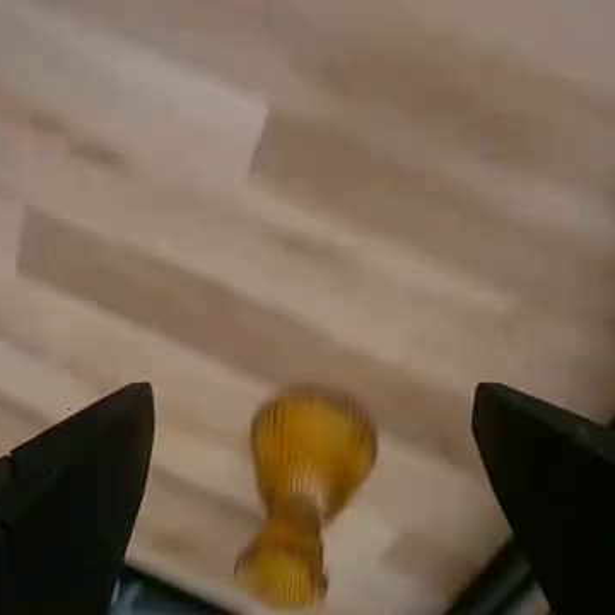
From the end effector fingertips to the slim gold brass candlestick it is 7.5 in.
